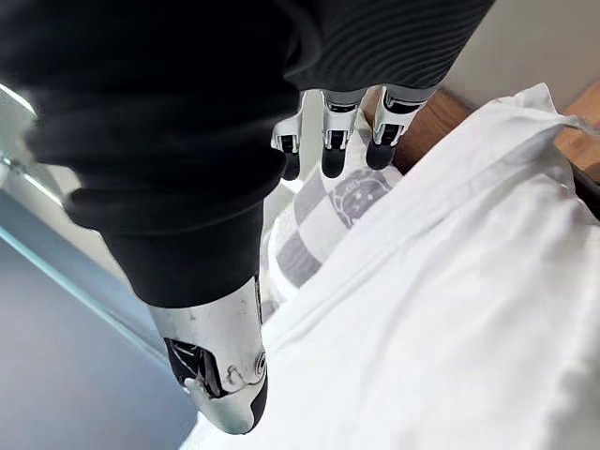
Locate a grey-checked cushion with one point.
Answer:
(322,220)

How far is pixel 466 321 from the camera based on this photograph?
0.212 meters

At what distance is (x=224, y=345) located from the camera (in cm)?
6.2

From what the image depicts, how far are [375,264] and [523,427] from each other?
33.8 centimetres

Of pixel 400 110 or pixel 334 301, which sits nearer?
pixel 400 110

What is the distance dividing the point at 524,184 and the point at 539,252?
14.7cm

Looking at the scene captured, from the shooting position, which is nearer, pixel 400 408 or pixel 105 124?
pixel 105 124

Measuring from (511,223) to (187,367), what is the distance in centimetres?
31.5

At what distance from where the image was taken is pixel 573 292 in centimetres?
17.6

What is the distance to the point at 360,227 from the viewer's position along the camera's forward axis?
670 millimetres

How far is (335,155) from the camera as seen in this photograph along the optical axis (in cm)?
17.5

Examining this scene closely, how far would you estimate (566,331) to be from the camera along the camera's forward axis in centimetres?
15.8

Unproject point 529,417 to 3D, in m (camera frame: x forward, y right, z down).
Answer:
(0.136, 0.116, 0.089)

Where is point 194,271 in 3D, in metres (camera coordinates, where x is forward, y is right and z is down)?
(0.051, -0.018, 0.006)

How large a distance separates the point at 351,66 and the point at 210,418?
9.7cm

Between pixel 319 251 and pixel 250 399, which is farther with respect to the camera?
pixel 319 251

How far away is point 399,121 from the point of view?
0.416 ft

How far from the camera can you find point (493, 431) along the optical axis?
5.62 inches
